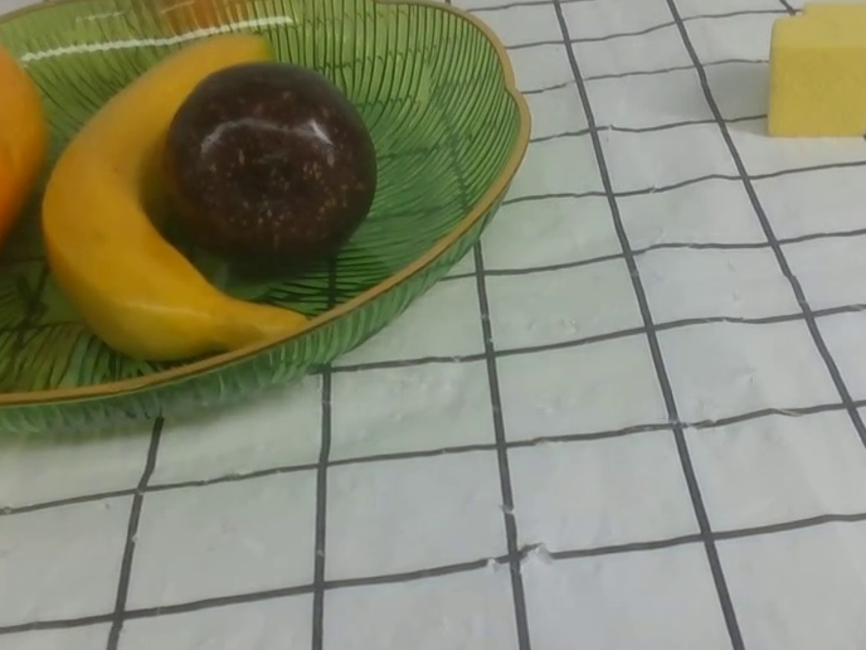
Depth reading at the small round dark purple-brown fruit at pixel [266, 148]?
About 33.1 centimeters from the camera.
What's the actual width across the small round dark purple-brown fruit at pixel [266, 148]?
6.2 centimeters, roughly.
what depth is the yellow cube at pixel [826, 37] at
39.1 centimeters.
